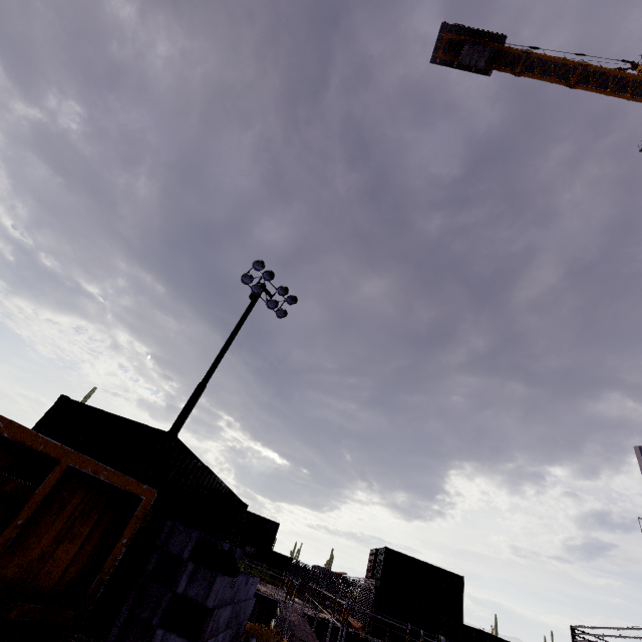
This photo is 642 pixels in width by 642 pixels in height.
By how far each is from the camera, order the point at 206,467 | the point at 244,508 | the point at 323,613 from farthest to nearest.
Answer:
1. the point at 323,613
2. the point at 244,508
3. the point at 206,467

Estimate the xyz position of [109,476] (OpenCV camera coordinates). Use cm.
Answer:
(-199, 147, 303)

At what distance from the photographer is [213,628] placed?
4.76m

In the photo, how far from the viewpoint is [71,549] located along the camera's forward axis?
9.18 ft

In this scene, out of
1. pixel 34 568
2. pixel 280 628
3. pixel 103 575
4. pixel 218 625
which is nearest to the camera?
pixel 34 568

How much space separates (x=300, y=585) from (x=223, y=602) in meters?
37.6

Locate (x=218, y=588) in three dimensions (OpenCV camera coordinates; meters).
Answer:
(-1.50, 3.90, 4.68)

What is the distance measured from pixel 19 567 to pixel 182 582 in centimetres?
295

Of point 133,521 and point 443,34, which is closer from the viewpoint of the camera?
point 133,521

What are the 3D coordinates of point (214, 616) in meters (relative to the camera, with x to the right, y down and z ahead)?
(-1.55, 4.28, 4.65)

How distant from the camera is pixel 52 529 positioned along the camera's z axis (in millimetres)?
2688

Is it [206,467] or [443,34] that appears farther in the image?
[443,34]

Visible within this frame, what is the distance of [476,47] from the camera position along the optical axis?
32.0m

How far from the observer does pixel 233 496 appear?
28.5 feet

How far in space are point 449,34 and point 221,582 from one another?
46.3m

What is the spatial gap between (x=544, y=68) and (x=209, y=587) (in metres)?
47.3

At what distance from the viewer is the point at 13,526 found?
7.98 feet

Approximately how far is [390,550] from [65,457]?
1134 inches

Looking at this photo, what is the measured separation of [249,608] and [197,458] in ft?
13.1

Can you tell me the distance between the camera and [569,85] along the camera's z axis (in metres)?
32.8

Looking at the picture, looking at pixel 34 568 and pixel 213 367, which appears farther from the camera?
pixel 213 367

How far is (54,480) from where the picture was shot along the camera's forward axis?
266 centimetres

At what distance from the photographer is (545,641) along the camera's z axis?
72.0 m
